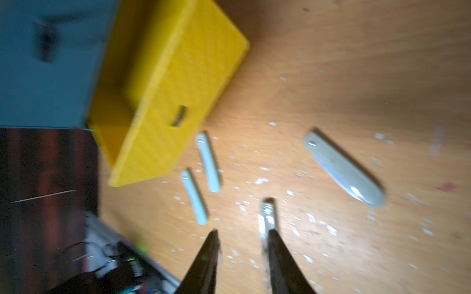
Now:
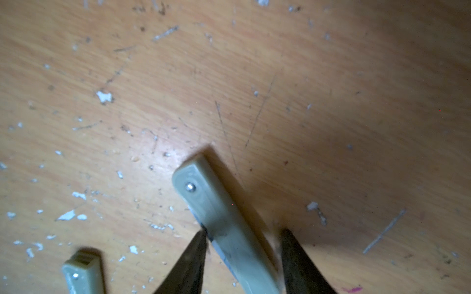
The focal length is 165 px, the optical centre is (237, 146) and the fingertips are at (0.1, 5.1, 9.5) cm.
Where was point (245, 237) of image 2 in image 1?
[347, 161]
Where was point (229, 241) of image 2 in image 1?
[338, 165]
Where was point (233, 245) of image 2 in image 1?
[341, 166]
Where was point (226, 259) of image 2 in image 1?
[338, 176]
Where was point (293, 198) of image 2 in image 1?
[366, 136]
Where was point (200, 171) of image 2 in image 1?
[314, 134]
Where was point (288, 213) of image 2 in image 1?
[367, 145]
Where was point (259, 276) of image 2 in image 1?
[363, 182]
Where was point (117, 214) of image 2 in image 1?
[281, 173]
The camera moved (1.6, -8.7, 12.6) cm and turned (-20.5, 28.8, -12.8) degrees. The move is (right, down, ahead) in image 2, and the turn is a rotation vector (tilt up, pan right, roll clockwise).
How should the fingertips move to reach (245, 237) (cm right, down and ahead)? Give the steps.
Match in image 1: (347, 161)
Lens distortion: small
With the camera's turn undone = (347, 161) rotated by (20.5, -28.8, 12.8) degrees = (253, 115)
Shift in y = 115 - 237 = -122 px
Pixels from centre = 115 - 146 = -31 px
Depth = (focal length * move down - pixels from centre * move ahead) / shift = (165 * (-8.7) - (-31) * 12.6) / (-122) = (-1435.5 - (-390.6)) / (-122) = -1044.9 / (-122) = 8.6 cm
Right of the camera ~ 0.4 cm
Down from the camera ~ 4.5 cm
From the fingertips = (right, down, depth) - fingertips = (0.4, 4.5, 8.6) - (0.1, 5.1, 9.5) = (0.3, -0.6, -0.9) cm
Would closing now pinch that exact spot? yes
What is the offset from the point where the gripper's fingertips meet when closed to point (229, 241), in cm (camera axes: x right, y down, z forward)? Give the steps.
Match in image 1: (338, 165)
Lens distortion: small
With the camera's turn undone = (338, 165) rotated by (20.5, -28.8, 12.8) degrees = (246, 116)
Shift in y = 116 - 241 = -125 px
Pixels from centre = 116 - 146 = -30 px
Depth = (focal length * move down - pixels from centre * move ahead) / shift = (165 * (-8.7) - (-30) * 12.6) / (-125) = (-1435.5 - (-378)) / (-125) = -1057.5 / (-125) = 8.5 cm
Right of the camera ~ -0.4 cm
Down from the camera ~ 4.6 cm
From the fingertips = (right, down, depth) - fingertips = (-0.4, 4.6, 8.5) - (0.1, 5.1, 9.5) = (-0.5, -0.5, -1.0) cm
Would closing now pinch that exact spot? yes
